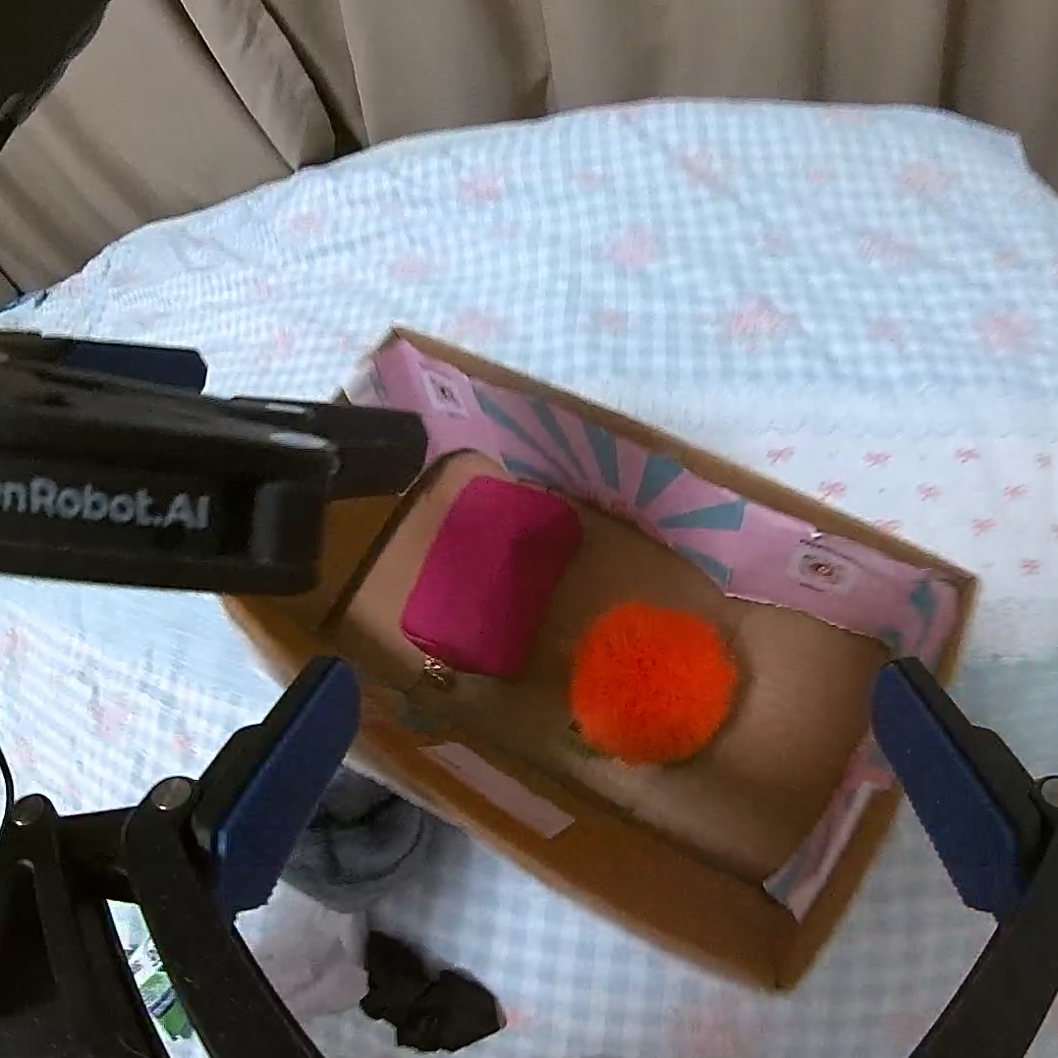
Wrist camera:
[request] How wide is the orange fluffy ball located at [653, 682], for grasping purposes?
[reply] approx. 7.0 centimeters
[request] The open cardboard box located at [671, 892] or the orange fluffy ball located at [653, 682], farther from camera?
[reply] the orange fluffy ball
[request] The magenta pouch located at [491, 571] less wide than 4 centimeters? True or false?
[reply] false
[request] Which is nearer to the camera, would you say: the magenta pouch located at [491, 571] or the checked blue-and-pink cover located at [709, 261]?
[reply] the magenta pouch
